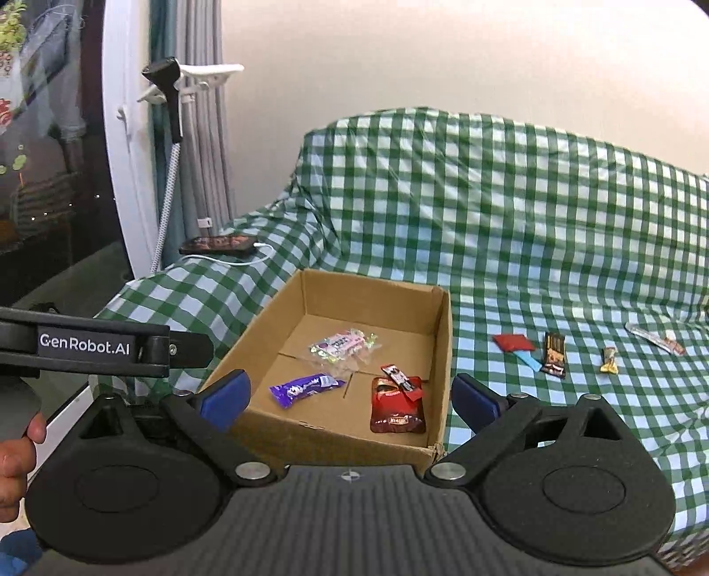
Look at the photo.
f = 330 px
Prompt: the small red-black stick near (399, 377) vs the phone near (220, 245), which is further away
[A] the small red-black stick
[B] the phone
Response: [B] the phone

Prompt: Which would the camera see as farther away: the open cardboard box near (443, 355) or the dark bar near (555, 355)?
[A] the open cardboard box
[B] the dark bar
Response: [B] the dark bar

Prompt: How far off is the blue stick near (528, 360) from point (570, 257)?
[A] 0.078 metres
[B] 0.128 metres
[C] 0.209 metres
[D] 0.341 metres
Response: [D] 0.341 metres

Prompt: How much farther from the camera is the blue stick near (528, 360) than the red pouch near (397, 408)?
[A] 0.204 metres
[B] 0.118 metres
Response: [B] 0.118 metres

